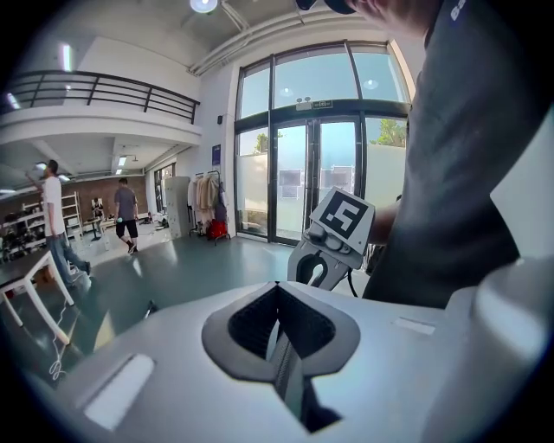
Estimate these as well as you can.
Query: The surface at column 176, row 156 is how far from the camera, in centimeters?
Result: Roughly 330.9 cm from the viewpoint.
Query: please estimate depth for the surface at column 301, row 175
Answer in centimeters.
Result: It's about 211.5 cm away.
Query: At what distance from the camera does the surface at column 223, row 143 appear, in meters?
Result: It's about 2.322 m away.
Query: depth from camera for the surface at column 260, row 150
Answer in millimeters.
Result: The surface at column 260, row 150 sits about 2356 mm away.
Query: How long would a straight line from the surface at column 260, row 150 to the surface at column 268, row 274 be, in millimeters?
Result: 2203 mm or so.
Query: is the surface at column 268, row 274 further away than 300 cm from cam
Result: No.
